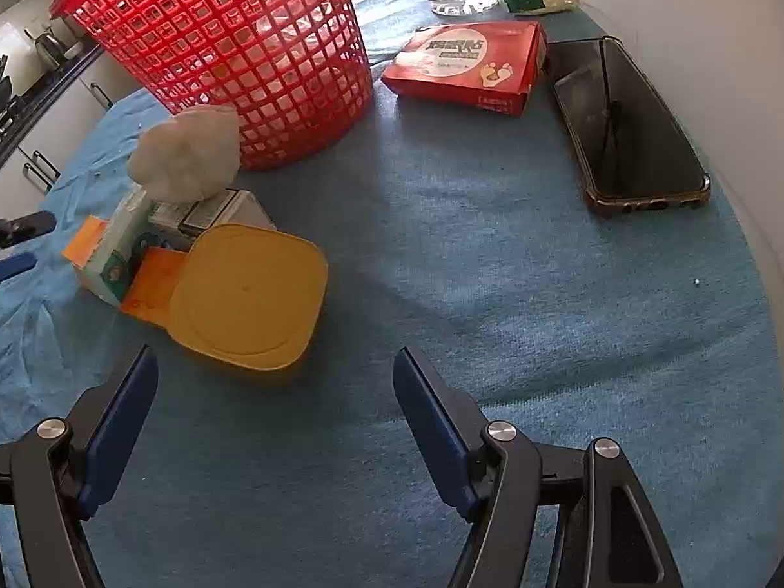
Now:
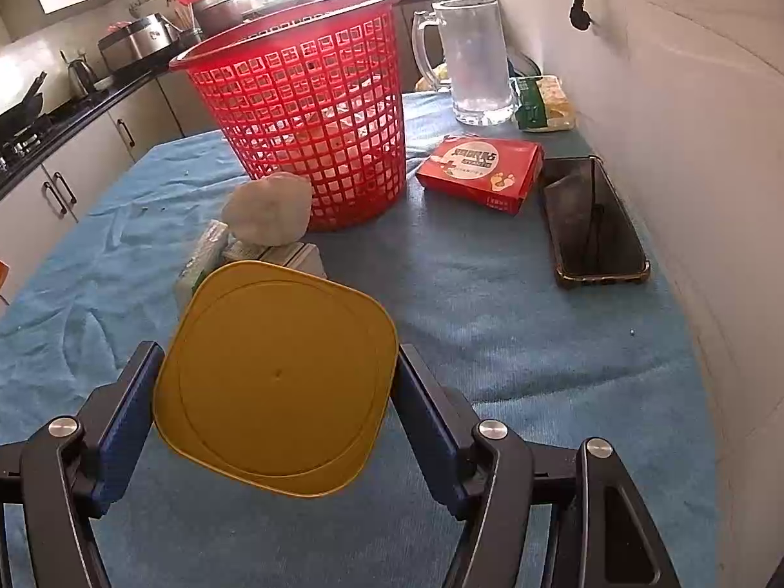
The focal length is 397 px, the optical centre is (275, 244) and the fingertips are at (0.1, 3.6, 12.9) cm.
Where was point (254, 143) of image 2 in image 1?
[170, 73]
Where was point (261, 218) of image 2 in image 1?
[172, 167]
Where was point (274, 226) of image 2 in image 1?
[192, 174]
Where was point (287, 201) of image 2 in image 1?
[203, 140]
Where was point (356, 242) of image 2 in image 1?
[312, 176]
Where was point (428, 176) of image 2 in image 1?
[397, 78]
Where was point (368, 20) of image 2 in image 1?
out of view
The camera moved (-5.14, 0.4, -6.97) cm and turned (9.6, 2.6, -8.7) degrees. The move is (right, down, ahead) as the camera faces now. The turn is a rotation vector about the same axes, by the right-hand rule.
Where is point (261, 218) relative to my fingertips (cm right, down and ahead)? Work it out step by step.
Same point in image 1: (172, 167)
Lens distortion: small
With the camera's turn undone = (172, 167) rotated by (-9.6, -2.6, 8.7) degrees = (163, 218)
Disparity in x = 163 − 261 = -98 px
Pixels from centre = 163 − 275 = -112 px
Depth = (focal length × move right − pixels from centre × move ahead) ÷ disparity = (397 × (-5.14) − (-112) × (-6.97)) ÷ (-98) = (-2040.58 − 780.64) ÷ (-98) = -2821.22 ÷ (-98) = 28.8 cm
Right of the camera = (x − centre x) × depth ÷ focal length = (261 − 275) × 28.8 ÷ 397 = -1.0 cm
Down from the camera = (y − centre y) × depth ÷ focal length = (218 − 244) × 28.8 ÷ 397 = -1.9 cm
Offset = (right, down, depth) − fingertips = (-1.0, -1.9, 28.8) − (0.1, 3.6, 12.9) = (-1.1, -5.5, 15.9) cm
Between the fingers? no
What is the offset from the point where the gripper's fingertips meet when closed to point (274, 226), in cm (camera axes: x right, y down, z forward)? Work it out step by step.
Same point in image 1: (192, 174)
Lens distortion: small
With the camera's turn undone = (192, 174) rotated by (-9.6, -2.6, 8.7) degrees = (181, 228)
Disparity in x = 181 − 274 = -93 px
Pixels from centre = 181 − 275 = -94 px
Depth = (focal length × move right − pixels from centre × move ahead) ÷ disparity = (397 × (-5.14) − (-94) × (-6.97)) ÷ (-93) = (-2040.58 − 655.18) ÷ (-93) = -2695.76 ÷ (-93) = 29.0 cm
Right of the camera = (x − centre x) × depth ÷ focal length = (274 − 275) × 29.0 ÷ 397 = -0.1 cm
Down from the camera = (y − centre y) × depth ÷ focal length = (226 − 244) × 29.0 ÷ 397 = -1.3 cm
Offset = (right, down, depth) − fingertips = (-0.1, -1.3, 29.0) − (0.1, 3.6, 12.9) = (-0.2, -4.9, 16.1) cm
Between the fingers? no
